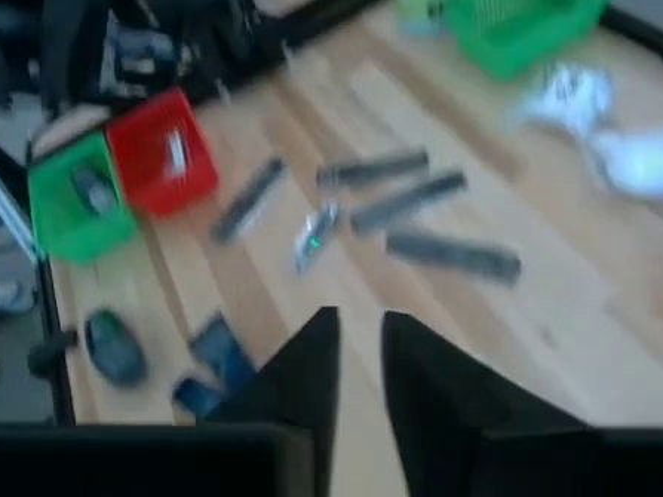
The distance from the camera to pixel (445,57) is 62 cm.
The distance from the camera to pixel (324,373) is 7 cm.
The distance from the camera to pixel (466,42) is 58 cm.
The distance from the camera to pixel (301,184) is 56 cm.
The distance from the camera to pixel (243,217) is 56 cm.
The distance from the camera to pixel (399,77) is 62 cm.
